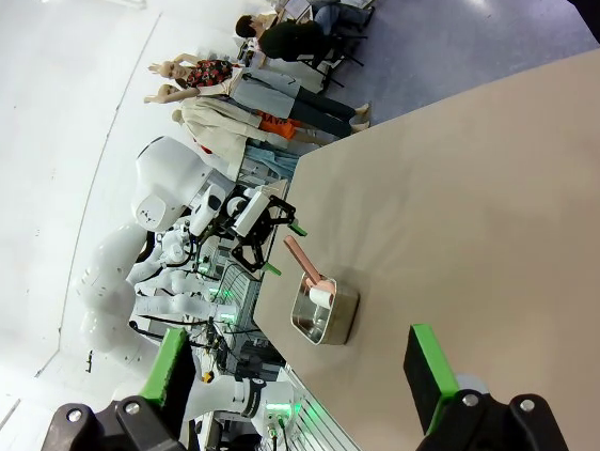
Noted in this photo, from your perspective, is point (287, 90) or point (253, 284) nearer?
point (253, 284)

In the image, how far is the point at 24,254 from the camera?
4270 mm

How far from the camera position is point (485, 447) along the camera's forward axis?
0.281 ft

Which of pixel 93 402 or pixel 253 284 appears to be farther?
pixel 93 402

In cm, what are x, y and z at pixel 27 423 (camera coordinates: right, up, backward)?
(-255.3, -182.4, -263.0)

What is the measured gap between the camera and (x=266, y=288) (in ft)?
4.122

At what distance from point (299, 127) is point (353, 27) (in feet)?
4.578

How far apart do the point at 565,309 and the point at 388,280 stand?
1.106 ft

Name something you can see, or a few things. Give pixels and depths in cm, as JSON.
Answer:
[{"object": "table", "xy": [496, 185], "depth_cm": 45.7}]

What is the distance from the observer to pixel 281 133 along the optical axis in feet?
10.231

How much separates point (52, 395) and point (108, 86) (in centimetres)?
385.9

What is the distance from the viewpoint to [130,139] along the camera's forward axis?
4681 millimetres

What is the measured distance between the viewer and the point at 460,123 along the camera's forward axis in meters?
0.562

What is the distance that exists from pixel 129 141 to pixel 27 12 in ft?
8.694

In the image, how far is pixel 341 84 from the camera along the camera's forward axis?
12.917 ft

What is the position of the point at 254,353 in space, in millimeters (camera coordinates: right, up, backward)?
(-260, -726, -2123)

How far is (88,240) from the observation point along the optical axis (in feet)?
15.060

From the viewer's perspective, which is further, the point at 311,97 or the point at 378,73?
the point at 378,73
